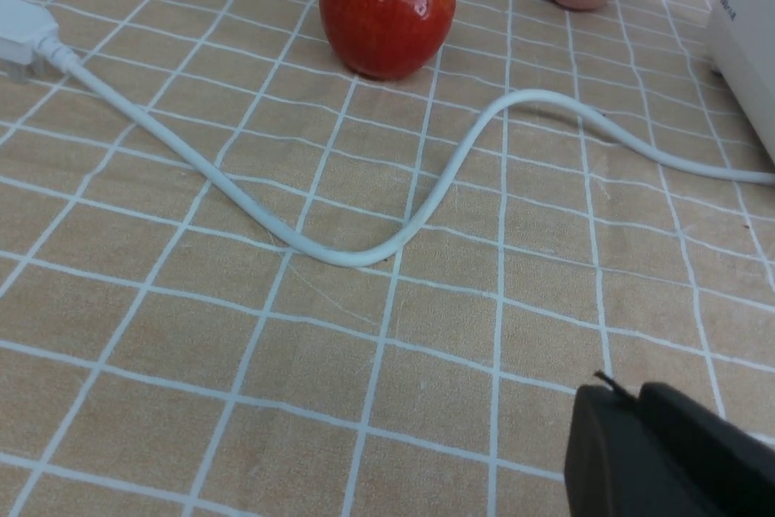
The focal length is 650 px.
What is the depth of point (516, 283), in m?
0.288
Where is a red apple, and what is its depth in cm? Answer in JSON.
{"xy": [384, 32], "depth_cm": 35.5}
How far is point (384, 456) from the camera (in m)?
0.214
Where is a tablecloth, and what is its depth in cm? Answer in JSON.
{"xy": [198, 345], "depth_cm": 22.7}
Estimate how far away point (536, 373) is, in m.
0.255
